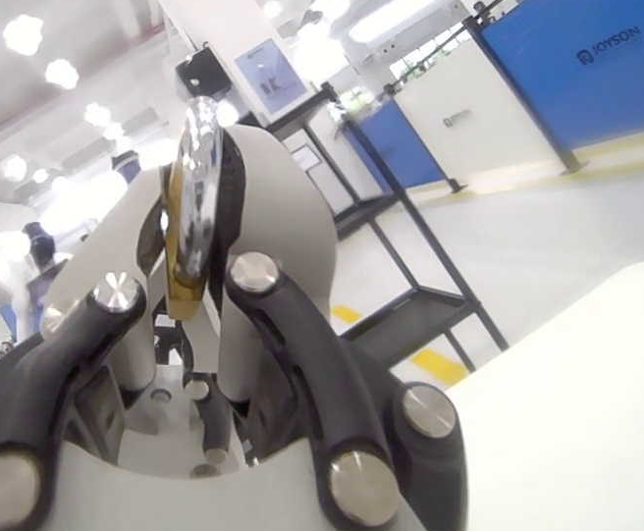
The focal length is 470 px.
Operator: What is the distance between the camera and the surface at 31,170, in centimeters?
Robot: Roughly 566.9 centimeters from the viewpoint.
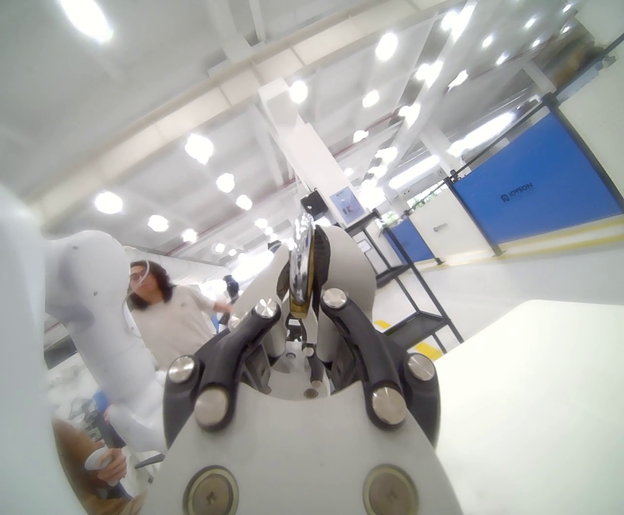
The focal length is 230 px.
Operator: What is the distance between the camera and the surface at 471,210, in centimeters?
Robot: Roughly 298.2 centimeters from the viewpoint.
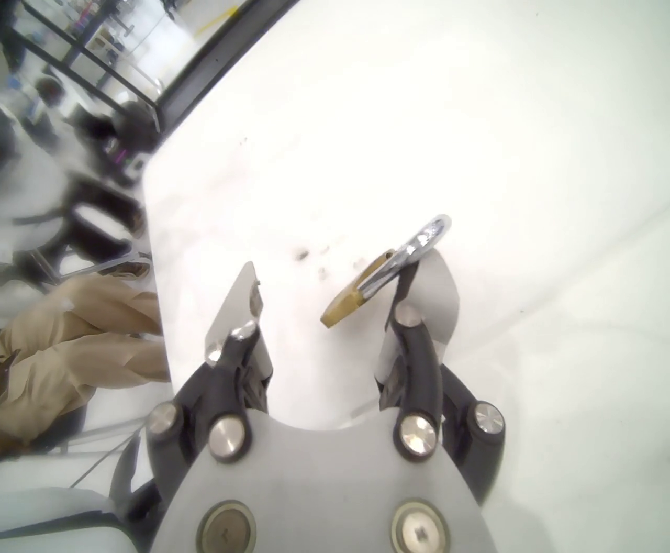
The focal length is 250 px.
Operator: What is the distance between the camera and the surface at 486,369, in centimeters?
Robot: Roughly 12.5 centimeters from the viewpoint.
